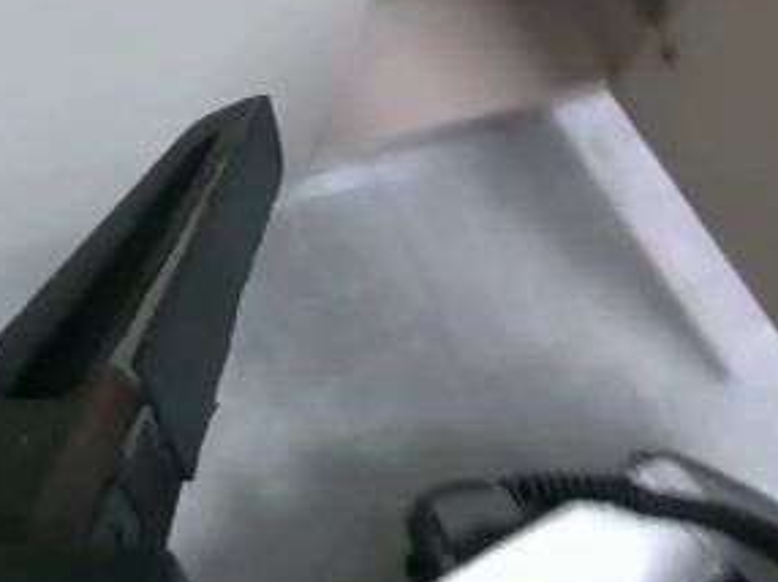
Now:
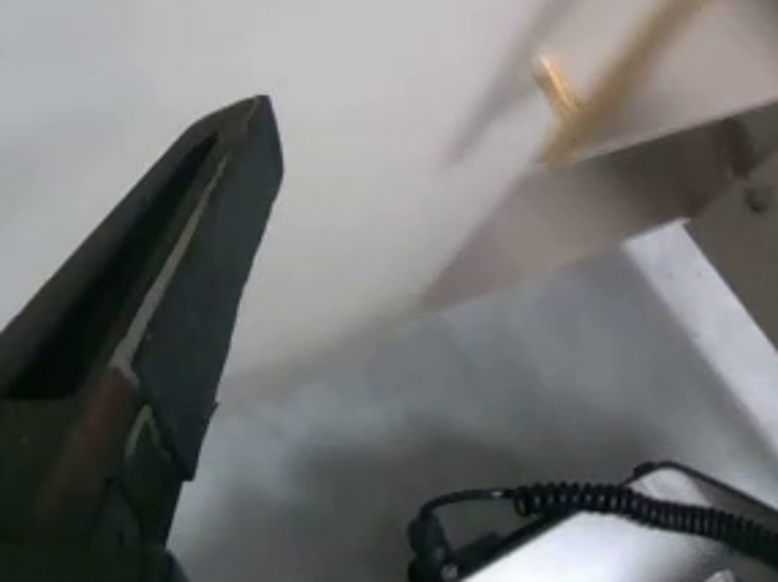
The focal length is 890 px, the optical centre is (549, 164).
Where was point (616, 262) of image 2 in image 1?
[538, 127]
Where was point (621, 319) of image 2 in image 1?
[545, 181]
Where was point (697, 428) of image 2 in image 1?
[619, 287]
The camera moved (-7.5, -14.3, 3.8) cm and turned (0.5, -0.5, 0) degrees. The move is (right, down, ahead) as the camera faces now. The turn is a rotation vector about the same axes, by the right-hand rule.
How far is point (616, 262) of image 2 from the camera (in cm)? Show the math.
In image 1: (538, 127)
Lens distortion: small
Without the rotation = (538, 127) rotated by (-0.5, 0.5, 0) degrees = (546, 135)
Disparity in y = 135 − 262 = -127 px
Pixels from centre = 135 − 164 = -29 px
Depth = (focal length × move down − pixels from centre × move ahead) ÷ disparity = (890 × (-14.3) − (-29) × 3.8) ÷ (-127) = (-12727 − (-110.2)) ÷ (-127) = -12616.8 ÷ (-127) = 99.3 cm
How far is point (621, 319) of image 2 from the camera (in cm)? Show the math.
In image 1: (545, 181)
Lens distortion: small
Without the rotation = (545, 181) rotated by (-0.5, 0.5, 0) degrees = (553, 189)
Disparity in y = 189 − 319 = -130 px
Pixels from centre = 189 − 164 = 25 px
Depth = (focal length × move down − pixels from centre × move ahead) ÷ disparity = (890 × (-14.3) − 25 × 3.8) ÷ (-130) = (-12727 − 95) ÷ (-130) = -12822 ÷ (-130) = 98.6 cm
